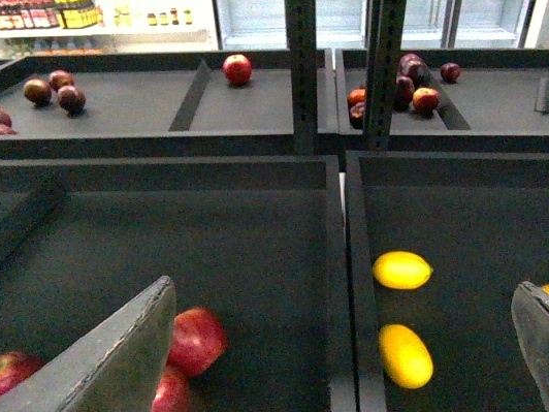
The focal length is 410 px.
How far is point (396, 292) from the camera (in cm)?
62.9
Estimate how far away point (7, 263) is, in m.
0.70
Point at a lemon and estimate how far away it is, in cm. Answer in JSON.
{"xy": [405, 352], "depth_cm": 49.2}
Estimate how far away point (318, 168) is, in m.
0.86
